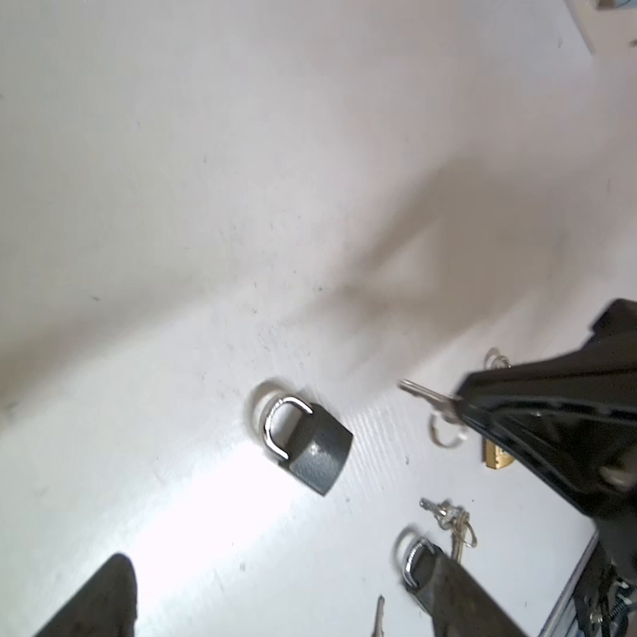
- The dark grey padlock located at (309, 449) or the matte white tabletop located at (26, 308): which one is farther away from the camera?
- the dark grey padlock
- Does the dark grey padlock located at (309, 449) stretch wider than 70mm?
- no
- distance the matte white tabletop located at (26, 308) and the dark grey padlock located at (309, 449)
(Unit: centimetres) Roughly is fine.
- about 12cm
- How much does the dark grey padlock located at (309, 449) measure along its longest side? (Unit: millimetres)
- about 46mm
